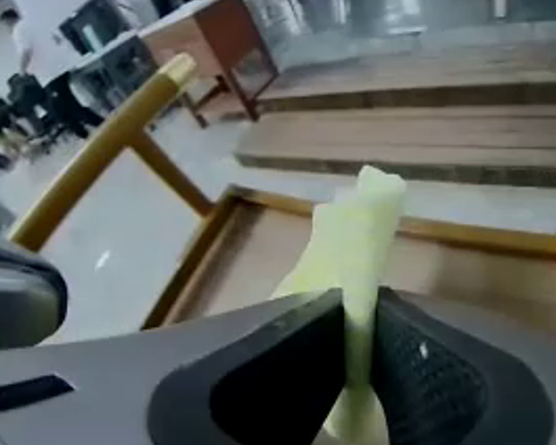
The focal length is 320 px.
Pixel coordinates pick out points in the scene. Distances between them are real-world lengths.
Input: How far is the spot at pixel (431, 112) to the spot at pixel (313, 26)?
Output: The direct distance between the spot at pixel (431, 112) and the spot at pixel (313, 26) works out to 130.3 cm.
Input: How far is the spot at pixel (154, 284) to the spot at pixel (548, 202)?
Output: The direct distance between the spot at pixel (154, 284) and the spot at pixel (548, 202) works out to 155.4 cm.
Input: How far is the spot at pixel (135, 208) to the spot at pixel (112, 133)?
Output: The direct distance between the spot at pixel (135, 208) and the spot at pixel (112, 133) works out to 187.4 cm.
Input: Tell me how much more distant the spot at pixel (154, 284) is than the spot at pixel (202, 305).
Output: Seen from the camera, the spot at pixel (154, 284) lies further off than the spot at pixel (202, 305) by about 118.4 cm.
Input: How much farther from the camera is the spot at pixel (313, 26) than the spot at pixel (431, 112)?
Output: Seen from the camera, the spot at pixel (313, 26) lies further off than the spot at pixel (431, 112) by about 82.7 cm.
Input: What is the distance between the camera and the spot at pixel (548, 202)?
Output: From the lens, the spot at pixel (548, 202) is about 74.4 cm away.
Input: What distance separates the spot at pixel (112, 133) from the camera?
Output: From the viewpoint of this photo, the spot at pixel (112, 133) is 24.3 cm away.
